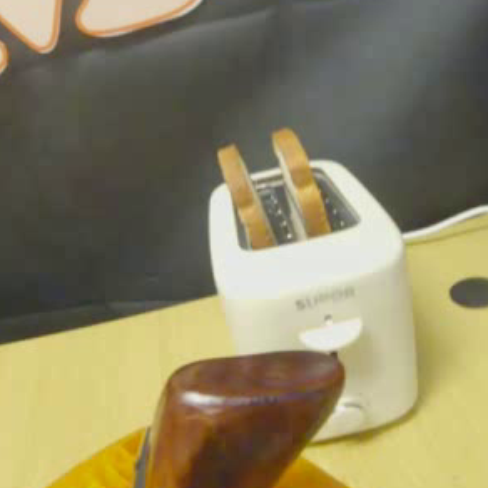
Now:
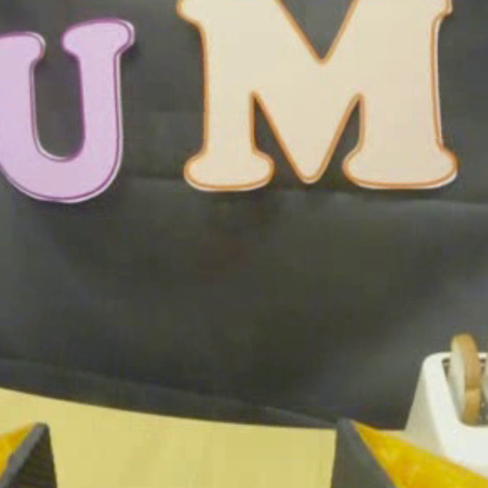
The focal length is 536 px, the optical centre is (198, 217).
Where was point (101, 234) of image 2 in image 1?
out of view
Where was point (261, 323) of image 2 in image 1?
[63, 216]
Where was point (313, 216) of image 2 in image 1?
[69, 86]
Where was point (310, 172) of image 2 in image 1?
[44, 42]
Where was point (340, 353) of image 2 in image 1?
[159, 221]
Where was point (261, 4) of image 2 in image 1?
out of view
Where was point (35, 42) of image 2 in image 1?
out of view
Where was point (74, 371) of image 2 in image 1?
out of view
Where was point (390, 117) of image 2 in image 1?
out of view
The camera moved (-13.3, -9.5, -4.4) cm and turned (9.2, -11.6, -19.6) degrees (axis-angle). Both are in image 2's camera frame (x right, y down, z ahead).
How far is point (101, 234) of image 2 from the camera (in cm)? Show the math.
Match in image 1: out of view, so can't triangulate
Estimated depth ≈ 77.5 cm
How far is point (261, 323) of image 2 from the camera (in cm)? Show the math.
Match in image 1: (63, 216)
Lens distortion: too large to triangulate
Estimated depth ≈ 73.1 cm
